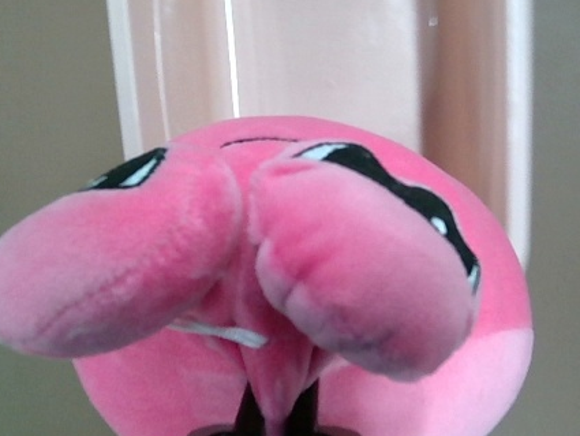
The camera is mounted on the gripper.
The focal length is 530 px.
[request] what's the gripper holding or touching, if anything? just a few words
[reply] a pink plush toy
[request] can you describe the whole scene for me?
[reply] a round pink plush toy with black and white eye patches fills most of the view, with two stubby padded parts sticking out toward the camera and a small white tag between them. dark gripper jaws at the bottom edge are pinching a fold of its fabric. behind it there's a pale pinkish, smooth panel or tray-like thing with raised edges, against a plain greyish-brown background.
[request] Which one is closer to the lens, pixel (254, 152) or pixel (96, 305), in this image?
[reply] pixel (96, 305)
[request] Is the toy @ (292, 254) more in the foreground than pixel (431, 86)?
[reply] yes
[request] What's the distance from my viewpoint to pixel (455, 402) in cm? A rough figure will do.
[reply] roughly 15 centimetres
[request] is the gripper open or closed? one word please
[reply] closed
